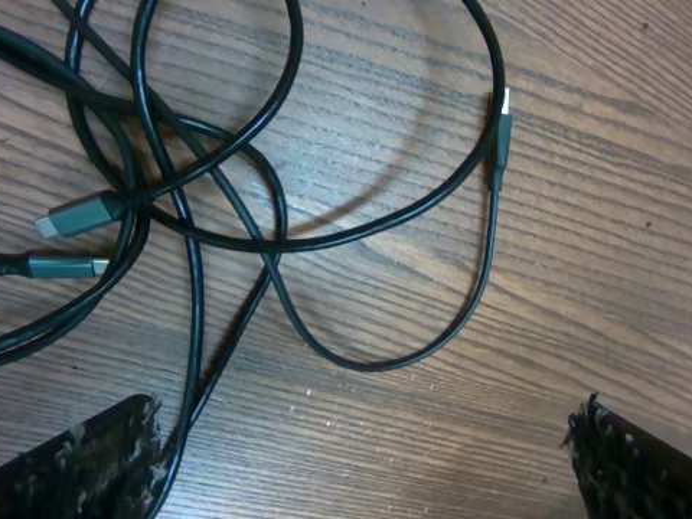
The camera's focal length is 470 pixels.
Input: If I'm looking through this camera, how far away is the spot at pixel <463, 365>? A rough figure will do.
Output: approx. 25 cm
Input: Tell me the distance from the viewpoint to the spot at pixel <405, 349>. A rough figure will do.
Output: approx. 24 cm
Input: Judging from the image, how far is the spot at pixel <401, 170> from the spot at pixel <463, 365>? A rough figure will do.
Output: approx. 11 cm
Input: please estimate depth for the spot at pixel <537, 100>
A rough figure will do.
Output: approx. 24 cm
